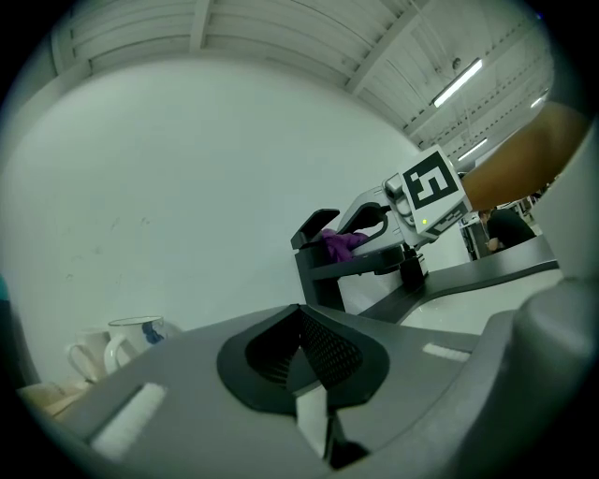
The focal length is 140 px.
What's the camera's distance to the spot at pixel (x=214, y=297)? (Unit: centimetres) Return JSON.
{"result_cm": 19}
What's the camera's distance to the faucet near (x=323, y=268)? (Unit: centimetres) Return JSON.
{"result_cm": 18}
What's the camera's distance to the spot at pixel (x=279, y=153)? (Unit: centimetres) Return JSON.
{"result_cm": 34}
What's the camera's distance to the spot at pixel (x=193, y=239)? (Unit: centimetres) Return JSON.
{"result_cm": 20}
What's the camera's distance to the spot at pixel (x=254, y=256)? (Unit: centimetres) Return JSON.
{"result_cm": 23}
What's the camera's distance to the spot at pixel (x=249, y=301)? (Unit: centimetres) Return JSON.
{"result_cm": 21}
